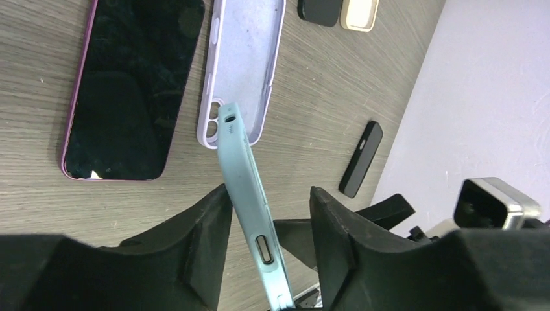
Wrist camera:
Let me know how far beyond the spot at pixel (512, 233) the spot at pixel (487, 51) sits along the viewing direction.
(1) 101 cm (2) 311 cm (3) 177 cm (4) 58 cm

4

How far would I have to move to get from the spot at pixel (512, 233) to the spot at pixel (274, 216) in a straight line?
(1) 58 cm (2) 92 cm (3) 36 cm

3

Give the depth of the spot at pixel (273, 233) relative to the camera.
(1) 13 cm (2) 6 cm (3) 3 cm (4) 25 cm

1

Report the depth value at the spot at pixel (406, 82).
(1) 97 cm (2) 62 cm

2

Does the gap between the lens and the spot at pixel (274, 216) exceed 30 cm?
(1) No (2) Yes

2

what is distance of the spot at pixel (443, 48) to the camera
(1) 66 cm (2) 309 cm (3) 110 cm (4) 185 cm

1

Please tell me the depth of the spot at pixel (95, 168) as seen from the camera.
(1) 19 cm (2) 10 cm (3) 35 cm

1

